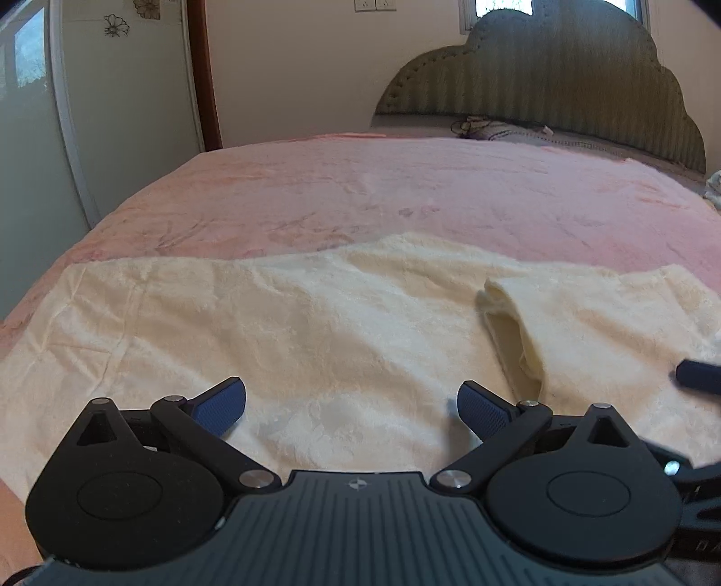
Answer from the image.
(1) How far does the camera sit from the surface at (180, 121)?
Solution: I'd say 1.140 m.
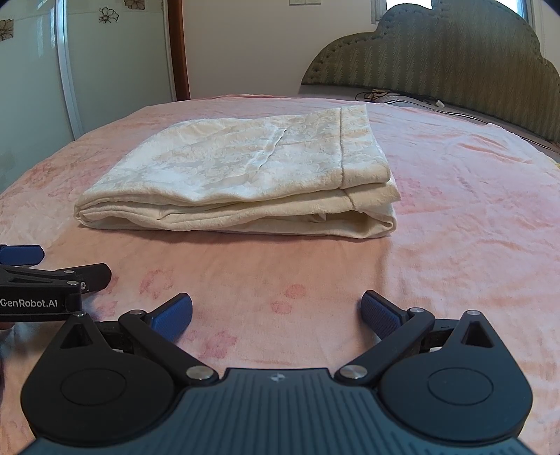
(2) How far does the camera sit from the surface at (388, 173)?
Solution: I'd say 0.155 m.
